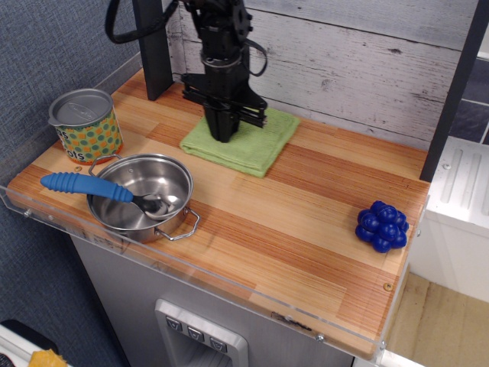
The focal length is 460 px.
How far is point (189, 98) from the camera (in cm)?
51.9
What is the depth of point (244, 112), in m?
0.491
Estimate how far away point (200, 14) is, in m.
0.437
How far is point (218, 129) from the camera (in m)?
0.529
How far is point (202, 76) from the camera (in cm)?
50.3
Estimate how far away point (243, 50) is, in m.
0.463
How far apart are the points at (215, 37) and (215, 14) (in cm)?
2.5
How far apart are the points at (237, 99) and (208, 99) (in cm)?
4.0
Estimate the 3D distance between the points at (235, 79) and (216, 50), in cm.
4.3
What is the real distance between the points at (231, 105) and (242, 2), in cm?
11.0
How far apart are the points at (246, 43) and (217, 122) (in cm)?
9.5
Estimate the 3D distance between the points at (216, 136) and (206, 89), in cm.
6.2
